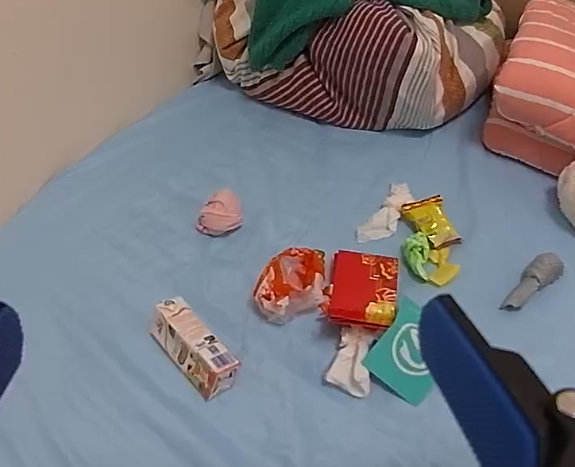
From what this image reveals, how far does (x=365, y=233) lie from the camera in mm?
702

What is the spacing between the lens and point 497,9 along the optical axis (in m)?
0.869

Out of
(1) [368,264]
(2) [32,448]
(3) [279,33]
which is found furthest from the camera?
(3) [279,33]

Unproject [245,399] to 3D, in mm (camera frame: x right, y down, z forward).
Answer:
(-44, 190, 535)

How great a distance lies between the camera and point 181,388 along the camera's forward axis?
21.37 inches

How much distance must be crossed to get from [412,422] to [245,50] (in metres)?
0.714

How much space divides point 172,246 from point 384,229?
309mm

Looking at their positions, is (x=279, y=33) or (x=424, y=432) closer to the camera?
(x=424, y=432)

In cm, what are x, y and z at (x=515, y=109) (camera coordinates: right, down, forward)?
(37.0, -18.4, 70.0)

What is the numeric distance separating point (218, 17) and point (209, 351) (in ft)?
2.271

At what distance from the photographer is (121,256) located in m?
0.685

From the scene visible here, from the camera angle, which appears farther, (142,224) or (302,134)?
(302,134)

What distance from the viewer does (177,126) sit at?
2.976 ft

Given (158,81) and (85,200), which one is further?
(158,81)

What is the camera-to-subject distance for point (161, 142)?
2.860 feet

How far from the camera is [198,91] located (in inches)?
39.10

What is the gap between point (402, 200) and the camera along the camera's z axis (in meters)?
0.718

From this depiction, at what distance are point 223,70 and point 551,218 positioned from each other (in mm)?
684

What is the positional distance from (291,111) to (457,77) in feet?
1.070

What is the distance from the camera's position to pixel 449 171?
0.788 metres

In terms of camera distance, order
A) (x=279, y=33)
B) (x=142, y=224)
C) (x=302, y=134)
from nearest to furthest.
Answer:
(x=142, y=224) < (x=279, y=33) < (x=302, y=134)

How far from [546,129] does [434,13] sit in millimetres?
286

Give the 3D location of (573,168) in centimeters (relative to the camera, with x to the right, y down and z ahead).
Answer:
(44.3, -8.2, 65.4)
